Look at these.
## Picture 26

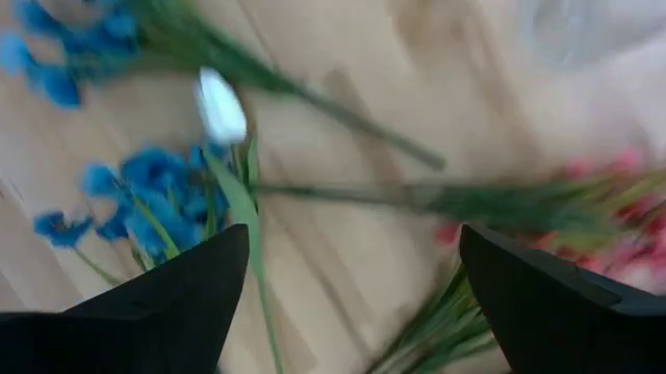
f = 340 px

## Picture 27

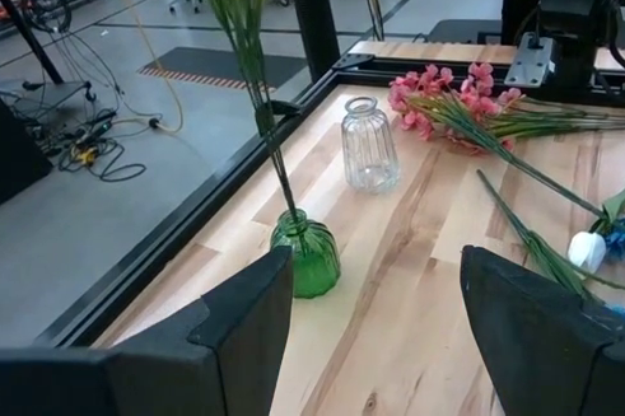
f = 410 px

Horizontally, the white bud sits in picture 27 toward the right.
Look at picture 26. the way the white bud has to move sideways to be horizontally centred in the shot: right.
